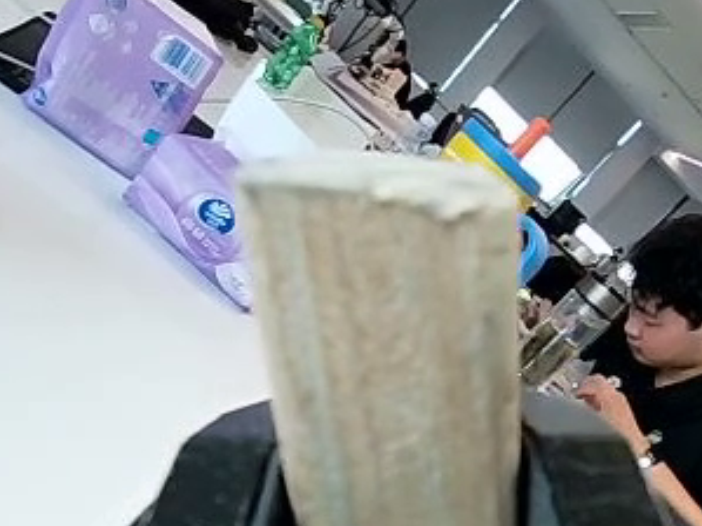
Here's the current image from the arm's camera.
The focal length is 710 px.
Between pixel <179, 158> and pixel <571, 487>, the one that comes first in depth is pixel <571, 487>.
Comparing pixel <517, 520> with pixel <257, 116>, the object at greater depth is pixel <257, 116>.
Between pixel <257, 116> and pixel <571, 487>, the distance is 50cm.
Pixel <501, 285> is at a depth of 6cm.
Seen from the camera, pixel <38, 271> lies at a depth of 37cm.
From the viewpoint of this photo, pixel <487, 365> is 6cm away.
The 3D distance between pixel <487, 365> and pixel <179, 158> comes to 47cm.
The 3D distance between pixel <517, 520> and pixel <38, 271> comes to 35cm.
